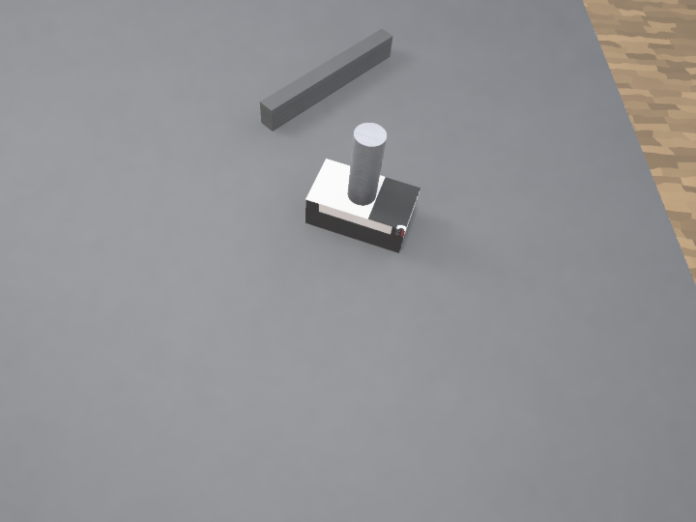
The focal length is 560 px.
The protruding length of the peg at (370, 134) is 53 mm.
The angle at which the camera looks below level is 57°.
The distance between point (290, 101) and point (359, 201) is 112 mm.
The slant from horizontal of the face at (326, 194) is 0°.
